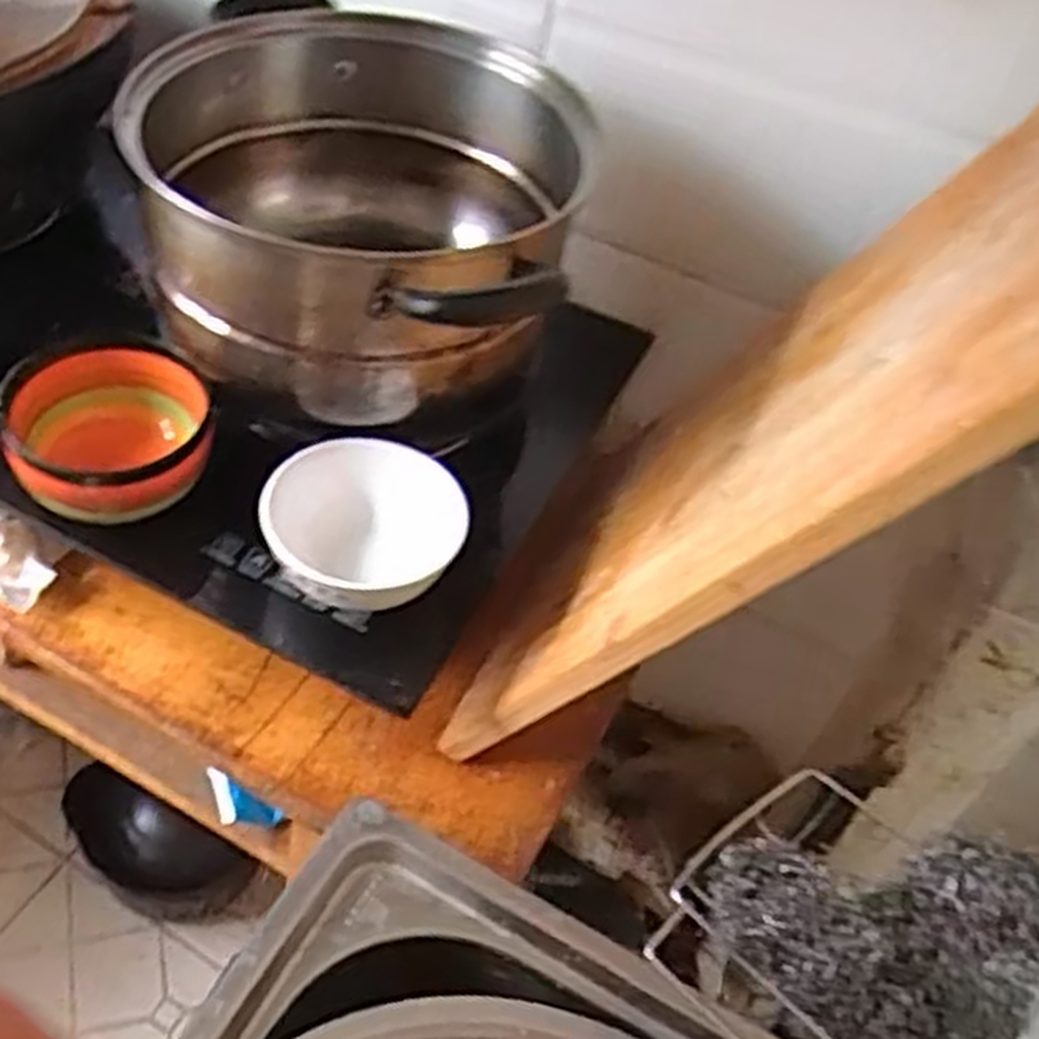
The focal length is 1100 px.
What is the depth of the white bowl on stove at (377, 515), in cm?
64.6
